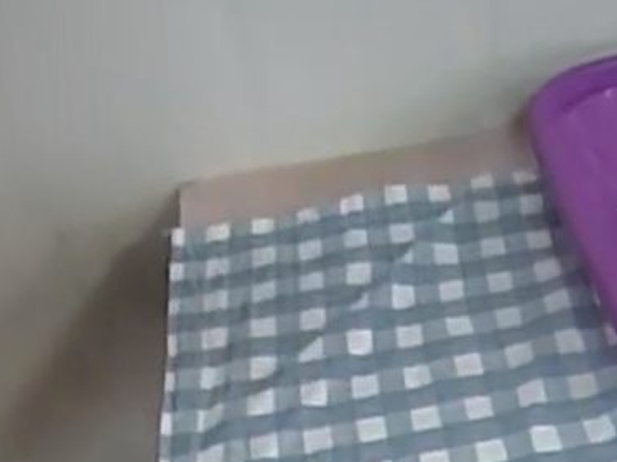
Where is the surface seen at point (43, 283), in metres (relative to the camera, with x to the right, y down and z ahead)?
(-0.116, 0.024, 0.591)

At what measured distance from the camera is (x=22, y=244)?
0.57 metres

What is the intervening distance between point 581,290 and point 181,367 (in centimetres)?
14.9

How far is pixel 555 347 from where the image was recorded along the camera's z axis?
0.45 meters

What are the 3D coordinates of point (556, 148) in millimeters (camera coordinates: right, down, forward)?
(100, -34, 510)

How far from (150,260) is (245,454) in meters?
0.15

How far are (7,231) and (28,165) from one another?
0.04m

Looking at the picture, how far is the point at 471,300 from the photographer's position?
0.47 m

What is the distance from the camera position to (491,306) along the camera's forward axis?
0.47 meters

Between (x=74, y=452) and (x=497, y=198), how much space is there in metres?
0.27

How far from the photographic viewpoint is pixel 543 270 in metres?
0.48

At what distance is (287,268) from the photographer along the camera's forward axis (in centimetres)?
50.8

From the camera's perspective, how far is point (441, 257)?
0.50 meters

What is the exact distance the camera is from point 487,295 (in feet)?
1.56

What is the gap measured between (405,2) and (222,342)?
0.17 metres

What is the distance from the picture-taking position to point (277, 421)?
0.44 meters

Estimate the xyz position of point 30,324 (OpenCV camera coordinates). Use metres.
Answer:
(-0.127, 0.044, 0.612)
